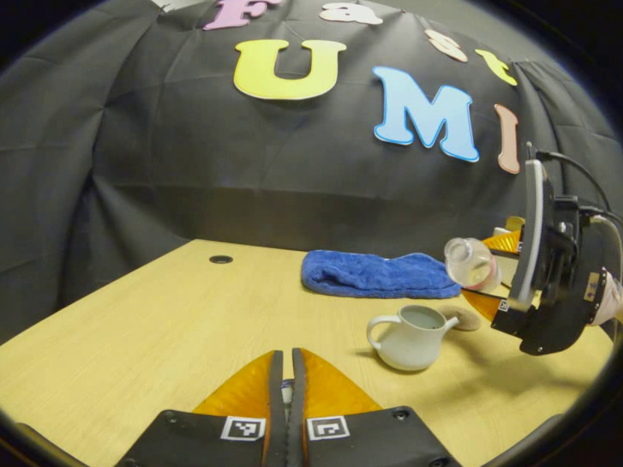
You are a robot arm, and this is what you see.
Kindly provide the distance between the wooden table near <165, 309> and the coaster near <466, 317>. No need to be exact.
approx 54 centimeters
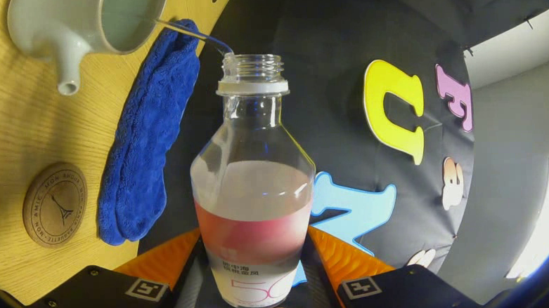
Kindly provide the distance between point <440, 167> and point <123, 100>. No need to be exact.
approx 97 centimeters
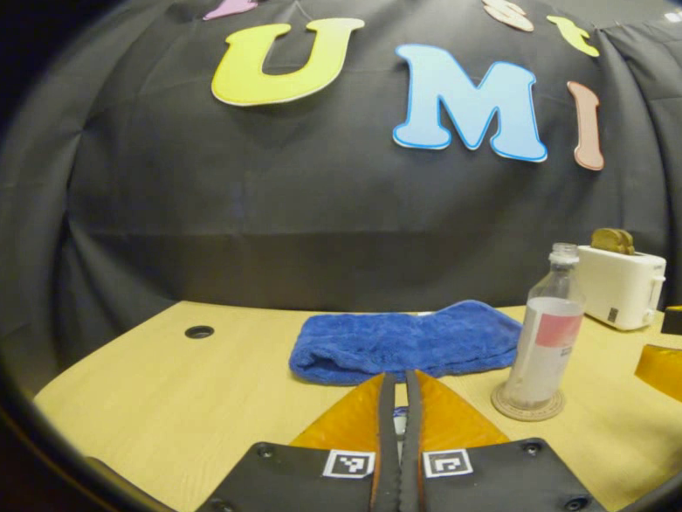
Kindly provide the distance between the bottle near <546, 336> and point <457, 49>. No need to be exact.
approx 81 centimeters
